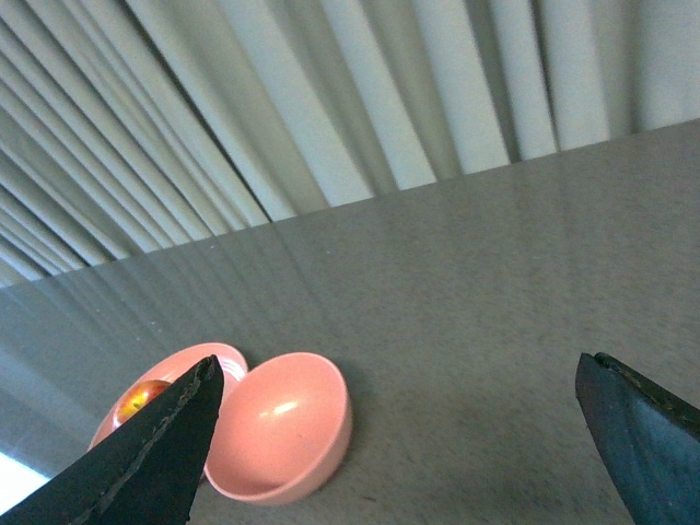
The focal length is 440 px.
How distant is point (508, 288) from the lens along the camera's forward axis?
0.443 m

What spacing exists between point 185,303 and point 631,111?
2.254 feet

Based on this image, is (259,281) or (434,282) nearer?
(434,282)

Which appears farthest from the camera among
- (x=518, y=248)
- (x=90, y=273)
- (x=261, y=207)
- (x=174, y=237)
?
(x=90, y=273)

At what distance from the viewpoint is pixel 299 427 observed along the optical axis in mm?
409

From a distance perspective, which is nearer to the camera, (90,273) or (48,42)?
(48,42)

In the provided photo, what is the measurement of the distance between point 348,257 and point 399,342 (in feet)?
0.615

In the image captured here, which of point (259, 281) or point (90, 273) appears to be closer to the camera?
point (259, 281)

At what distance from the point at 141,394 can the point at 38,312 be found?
635 millimetres

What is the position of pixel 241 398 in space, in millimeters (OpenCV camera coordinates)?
(-104, 124, 413)

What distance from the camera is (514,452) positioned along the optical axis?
1.047 ft

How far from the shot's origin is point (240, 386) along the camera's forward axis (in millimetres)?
414

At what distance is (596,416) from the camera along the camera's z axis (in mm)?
93

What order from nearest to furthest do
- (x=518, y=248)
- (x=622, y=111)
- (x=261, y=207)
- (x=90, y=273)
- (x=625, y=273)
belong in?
(x=625, y=273) < (x=518, y=248) < (x=622, y=111) < (x=261, y=207) < (x=90, y=273)

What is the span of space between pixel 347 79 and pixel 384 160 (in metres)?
0.133

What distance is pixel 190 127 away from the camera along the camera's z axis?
2.245 feet

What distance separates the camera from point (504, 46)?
0.515m

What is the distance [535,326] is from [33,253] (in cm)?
110.0

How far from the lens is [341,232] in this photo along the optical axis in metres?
0.659

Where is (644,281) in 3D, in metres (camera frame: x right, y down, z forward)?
(0.262, 0.012, 0.384)

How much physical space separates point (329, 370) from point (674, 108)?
52.1 cm

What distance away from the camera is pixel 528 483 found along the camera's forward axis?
0.300 m

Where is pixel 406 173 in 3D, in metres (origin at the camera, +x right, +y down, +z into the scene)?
(0.084, -0.143, 0.660)
